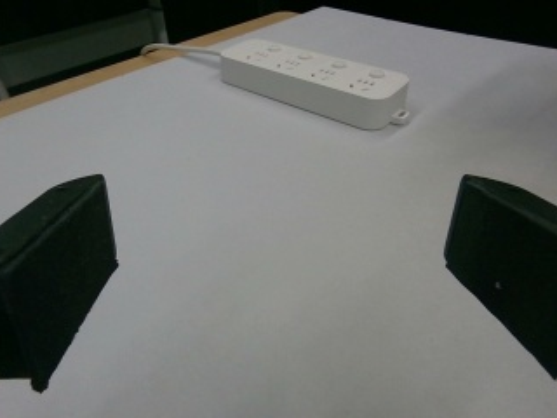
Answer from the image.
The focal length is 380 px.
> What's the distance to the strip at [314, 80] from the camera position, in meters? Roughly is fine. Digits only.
0.36
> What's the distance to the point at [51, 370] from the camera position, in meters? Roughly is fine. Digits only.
0.07
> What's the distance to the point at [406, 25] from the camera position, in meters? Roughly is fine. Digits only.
0.60
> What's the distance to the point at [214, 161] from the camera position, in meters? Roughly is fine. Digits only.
0.32
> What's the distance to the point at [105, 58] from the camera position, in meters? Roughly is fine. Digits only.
1.66
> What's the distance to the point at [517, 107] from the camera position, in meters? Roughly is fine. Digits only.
0.39
